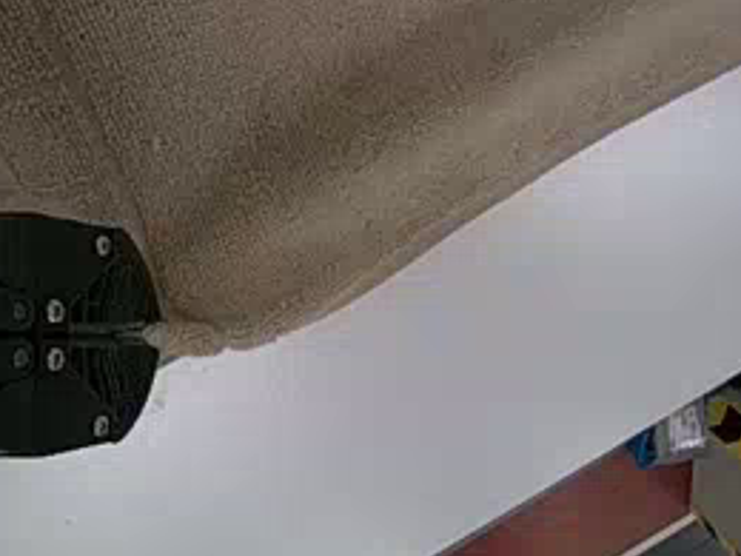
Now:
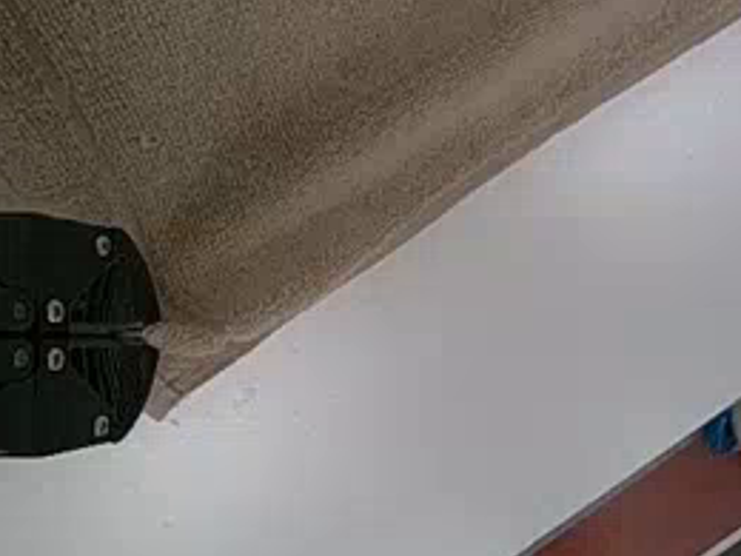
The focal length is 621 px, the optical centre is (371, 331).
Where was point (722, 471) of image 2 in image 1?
[641, 483]
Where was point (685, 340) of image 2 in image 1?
[593, 377]
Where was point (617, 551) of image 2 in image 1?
[535, 552]
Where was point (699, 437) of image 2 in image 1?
[624, 450]
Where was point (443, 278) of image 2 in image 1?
[359, 304]
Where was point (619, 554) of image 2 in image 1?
[537, 555]
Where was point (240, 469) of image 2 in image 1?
[143, 474]
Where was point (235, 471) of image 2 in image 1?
[137, 476]
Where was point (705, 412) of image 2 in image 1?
[608, 443]
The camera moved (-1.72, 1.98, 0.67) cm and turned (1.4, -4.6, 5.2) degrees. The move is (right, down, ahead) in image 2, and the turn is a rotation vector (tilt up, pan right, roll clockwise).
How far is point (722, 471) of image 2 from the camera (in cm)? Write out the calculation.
Same point in image 1: (641, 483)
Lens distortion: small
With the camera's turn undone = (641, 483) rotated by (-1.4, 4.6, -5.2) degrees = (719, 477)
Parallax in y = 477 - 471 = 6 px, too small to triangulate
Depth by eye: about 230.8 cm
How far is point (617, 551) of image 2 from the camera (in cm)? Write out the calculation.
Same point in image 1: (535, 552)
Lens distortion: small
With the camera's turn undone = (535, 552) rotated by (-1.4, 4.6, -5.2) degrees = (612, 557)
Parallax in y = 557 - 551 = 6 px, too small to triangulate
Depth by eye: about 232.0 cm
